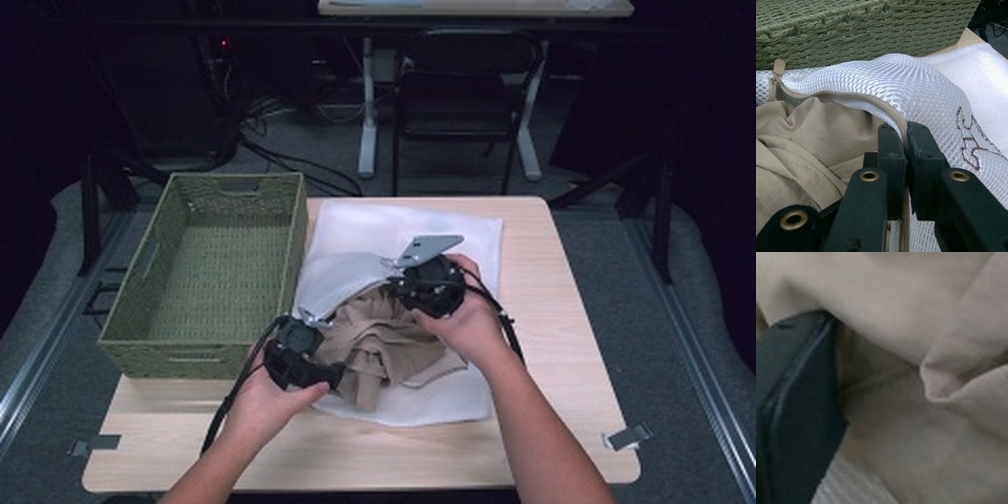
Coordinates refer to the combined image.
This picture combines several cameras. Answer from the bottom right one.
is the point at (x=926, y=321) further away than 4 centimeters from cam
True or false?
True.
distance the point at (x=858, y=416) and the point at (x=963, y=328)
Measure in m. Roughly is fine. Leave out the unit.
0.03
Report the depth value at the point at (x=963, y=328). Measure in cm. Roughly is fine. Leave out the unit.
8
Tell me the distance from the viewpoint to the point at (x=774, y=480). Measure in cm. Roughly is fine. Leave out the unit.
7
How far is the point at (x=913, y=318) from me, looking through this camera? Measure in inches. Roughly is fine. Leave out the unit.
3
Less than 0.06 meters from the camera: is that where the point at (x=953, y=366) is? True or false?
False.
